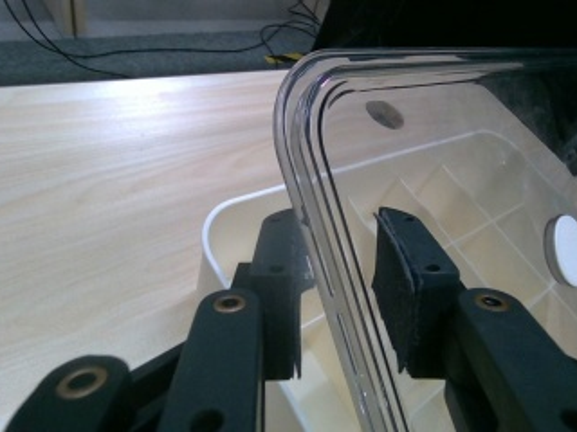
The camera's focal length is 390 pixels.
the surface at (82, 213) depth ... 252 mm
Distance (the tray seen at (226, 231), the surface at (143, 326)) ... 75 mm
